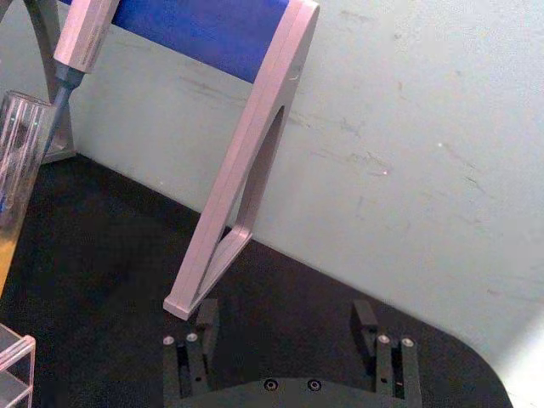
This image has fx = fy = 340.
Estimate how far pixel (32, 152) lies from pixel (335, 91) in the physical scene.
~30.1 centimetres

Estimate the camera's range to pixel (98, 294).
~28.9 centimetres

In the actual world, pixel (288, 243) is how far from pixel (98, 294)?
~23.4 centimetres

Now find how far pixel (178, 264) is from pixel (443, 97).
~32.7 centimetres

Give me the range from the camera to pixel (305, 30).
~24.6 centimetres

